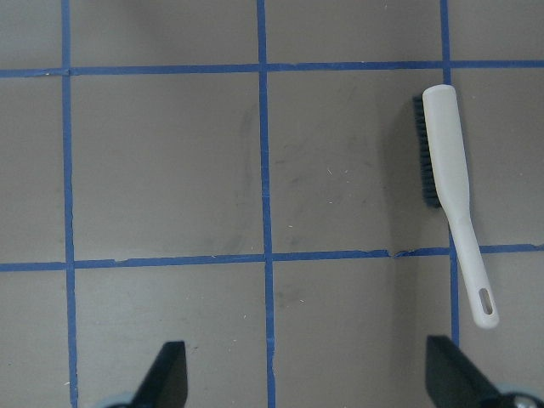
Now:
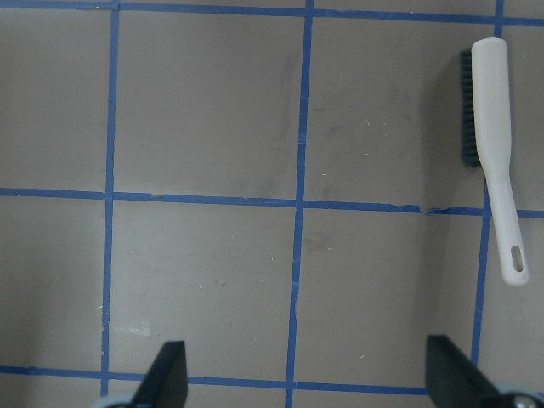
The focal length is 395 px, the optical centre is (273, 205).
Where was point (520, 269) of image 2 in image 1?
[490, 312]
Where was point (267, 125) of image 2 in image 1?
[229, 181]
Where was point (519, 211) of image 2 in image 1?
[484, 247]
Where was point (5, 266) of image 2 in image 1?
out of view
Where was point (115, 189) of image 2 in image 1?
[75, 258]
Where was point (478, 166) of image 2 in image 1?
[439, 207]
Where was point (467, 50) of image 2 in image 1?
[419, 96]
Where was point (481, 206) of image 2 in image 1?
[447, 245]
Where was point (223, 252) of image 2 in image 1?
[194, 313]
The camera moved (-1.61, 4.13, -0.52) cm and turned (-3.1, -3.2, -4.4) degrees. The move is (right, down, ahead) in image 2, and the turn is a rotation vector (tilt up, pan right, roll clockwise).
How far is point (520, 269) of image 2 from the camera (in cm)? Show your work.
Same point in image 1: (490, 312)
Lens distortion: small
Corrected for the turn = (490, 312) rotated by (3.1, 3.2, 4.4) degrees = (508, 310)
Shift in y = 310 - 269 = 41 px
Pixels from centre = 310 - 205 = 105 px
Depth = (focal length * move down - pixels from centre * move ahead) / shift = (395 * 4.13 - 105 * (-0.52)) / 41 = (1631.35 - (-54.6)) / 41 = 1685.95 / 41 = 41.1 cm
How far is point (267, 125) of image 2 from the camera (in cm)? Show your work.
Same point in image 1: (229, 181)
Lens distortion: small
Corrected for the turn = (229, 181) rotated by (3.1, 3.2, 4.4) degrees = (254, 157)
Shift in y = 157 - 125 = 32 px
Pixels from centre = 157 - 205 = -48 px
Depth = (focal length * move down - pixels from centre * move ahead) / shift = (395 * 4.13 - (-48) * (-0.52)) / 32 = (1631.35 - 24.96) / 32 = 1606.39 / 32 = 50.2 cm
